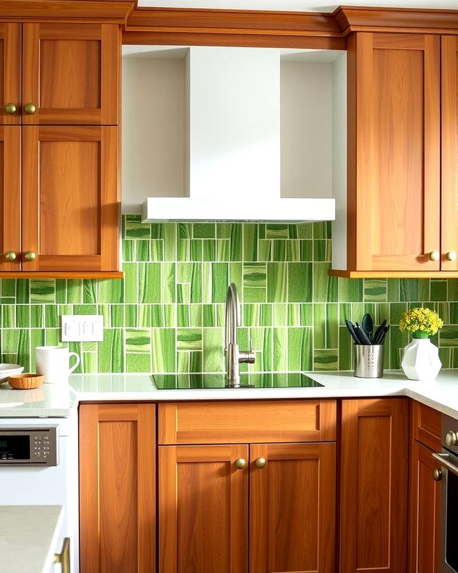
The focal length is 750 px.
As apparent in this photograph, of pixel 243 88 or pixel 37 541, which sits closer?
pixel 37 541

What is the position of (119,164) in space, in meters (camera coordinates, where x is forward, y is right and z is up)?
(3.01, -0.44, 0.49)

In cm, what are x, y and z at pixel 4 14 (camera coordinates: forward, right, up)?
(293, -88, 106)

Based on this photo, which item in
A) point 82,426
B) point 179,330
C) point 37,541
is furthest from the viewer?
point 179,330

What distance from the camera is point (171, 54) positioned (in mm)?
3205

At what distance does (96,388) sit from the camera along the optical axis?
2.93 metres

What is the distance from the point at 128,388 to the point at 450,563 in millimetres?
1329

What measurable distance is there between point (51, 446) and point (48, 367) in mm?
542

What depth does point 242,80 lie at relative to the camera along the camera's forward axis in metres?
3.11

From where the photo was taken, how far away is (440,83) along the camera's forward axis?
3.11m

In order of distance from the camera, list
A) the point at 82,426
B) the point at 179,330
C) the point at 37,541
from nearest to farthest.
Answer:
the point at 37,541 < the point at 82,426 < the point at 179,330

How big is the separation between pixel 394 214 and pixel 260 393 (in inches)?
37.1

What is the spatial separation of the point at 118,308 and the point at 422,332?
1320mm

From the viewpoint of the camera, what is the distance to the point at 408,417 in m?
2.95

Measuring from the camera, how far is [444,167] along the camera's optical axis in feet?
10.2

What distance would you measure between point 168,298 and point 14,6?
135cm

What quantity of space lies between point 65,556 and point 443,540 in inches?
60.1

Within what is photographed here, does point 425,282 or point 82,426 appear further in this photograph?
point 425,282

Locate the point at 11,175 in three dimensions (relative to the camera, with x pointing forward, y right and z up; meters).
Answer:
(2.96, -0.86, 0.44)

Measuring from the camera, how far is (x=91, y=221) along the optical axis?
3.00 m

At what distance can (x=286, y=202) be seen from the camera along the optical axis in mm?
2920

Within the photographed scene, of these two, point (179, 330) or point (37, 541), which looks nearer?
point (37, 541)

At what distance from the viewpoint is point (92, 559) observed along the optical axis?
2830mm
